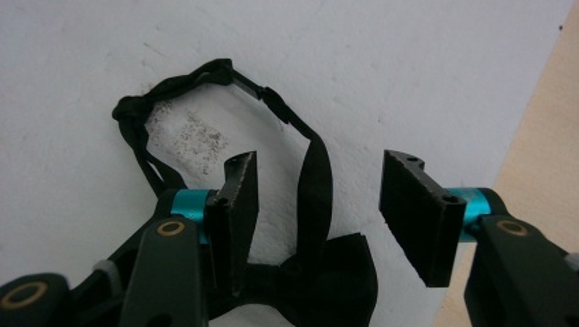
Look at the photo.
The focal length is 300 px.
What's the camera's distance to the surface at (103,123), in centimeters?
Roughly 14.3 cm
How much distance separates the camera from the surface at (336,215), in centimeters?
Roughly 14.1 cm
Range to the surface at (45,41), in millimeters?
Roughly 150 mm
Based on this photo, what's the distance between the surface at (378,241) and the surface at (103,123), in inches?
Roughly 5.7 in
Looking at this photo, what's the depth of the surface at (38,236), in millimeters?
Roughly 131 mm
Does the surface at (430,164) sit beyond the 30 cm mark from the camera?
No
